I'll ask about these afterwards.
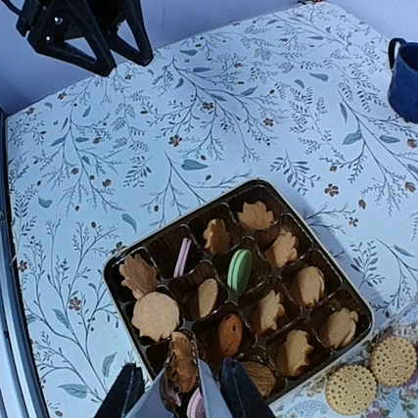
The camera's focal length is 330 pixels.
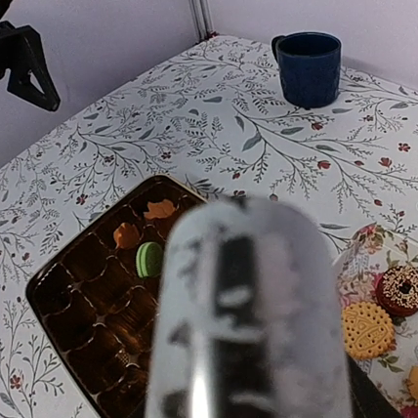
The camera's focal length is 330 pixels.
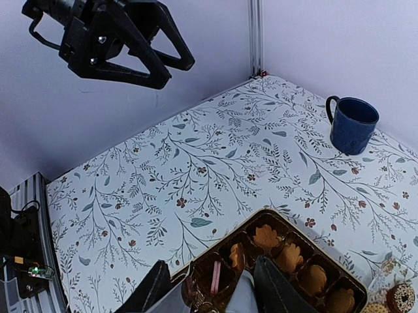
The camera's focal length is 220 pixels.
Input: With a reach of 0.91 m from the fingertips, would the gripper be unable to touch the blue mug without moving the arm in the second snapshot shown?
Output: no
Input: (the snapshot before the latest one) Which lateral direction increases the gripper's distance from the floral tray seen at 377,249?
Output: left
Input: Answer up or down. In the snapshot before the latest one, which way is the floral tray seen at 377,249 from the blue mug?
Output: down
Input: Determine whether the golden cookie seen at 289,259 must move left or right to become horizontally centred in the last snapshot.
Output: left
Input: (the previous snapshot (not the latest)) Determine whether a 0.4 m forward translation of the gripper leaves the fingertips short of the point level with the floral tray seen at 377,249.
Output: no
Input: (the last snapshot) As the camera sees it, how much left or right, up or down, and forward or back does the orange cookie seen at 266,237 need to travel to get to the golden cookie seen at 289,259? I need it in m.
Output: right 0.024 m; down 0.019 m; back 0.028 m
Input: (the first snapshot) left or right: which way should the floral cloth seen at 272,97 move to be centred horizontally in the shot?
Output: left
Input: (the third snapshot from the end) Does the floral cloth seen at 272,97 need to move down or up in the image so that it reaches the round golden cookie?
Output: down
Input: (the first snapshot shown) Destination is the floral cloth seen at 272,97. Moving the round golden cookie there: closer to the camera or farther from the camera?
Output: farther
